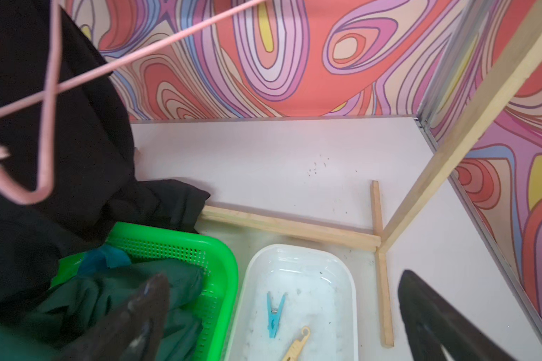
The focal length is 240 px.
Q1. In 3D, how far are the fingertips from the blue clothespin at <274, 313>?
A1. ~350 mm

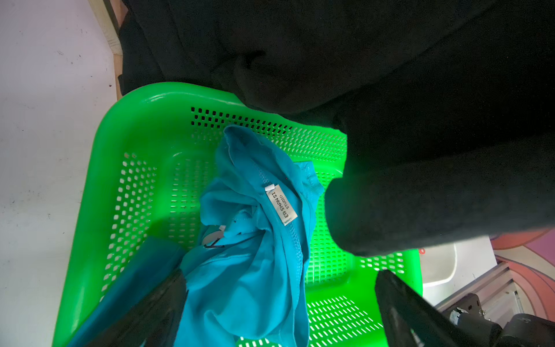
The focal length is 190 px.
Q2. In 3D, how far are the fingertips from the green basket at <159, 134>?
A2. ~197 mm

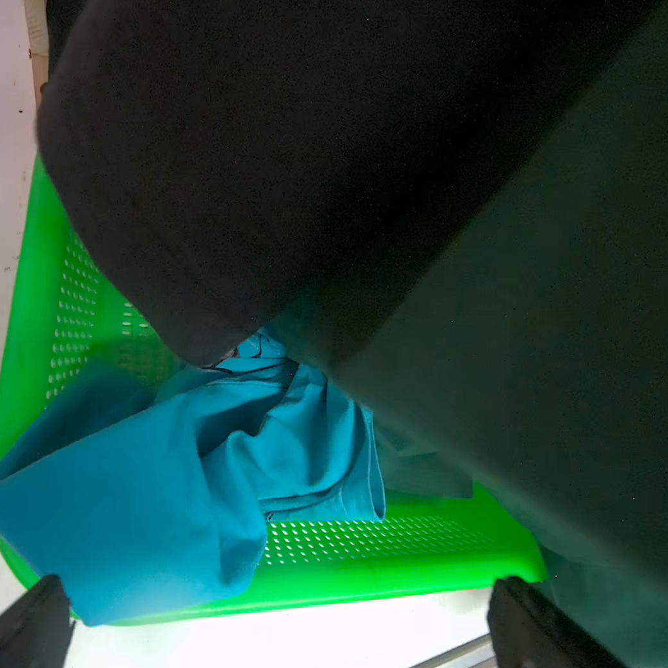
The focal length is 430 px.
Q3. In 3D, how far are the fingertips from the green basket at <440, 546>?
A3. ~206 mm

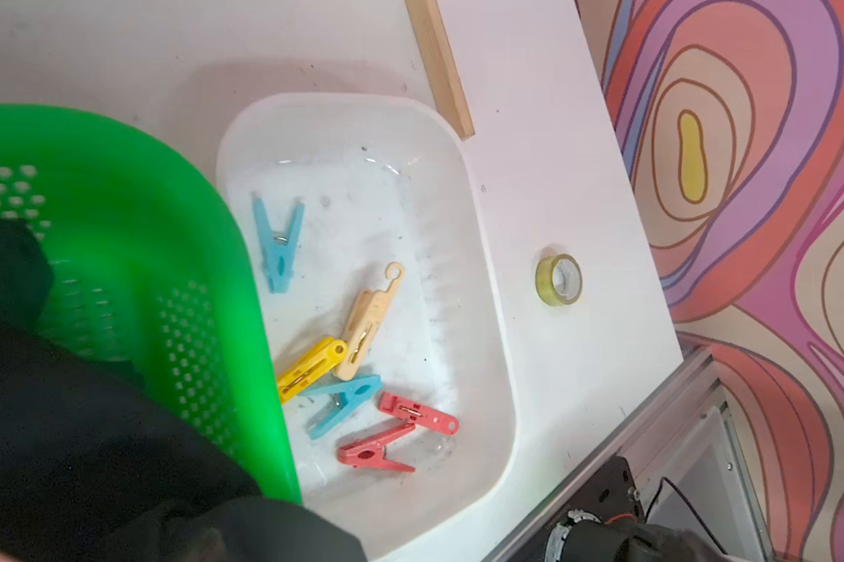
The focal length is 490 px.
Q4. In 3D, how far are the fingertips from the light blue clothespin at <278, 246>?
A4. ~251 mm

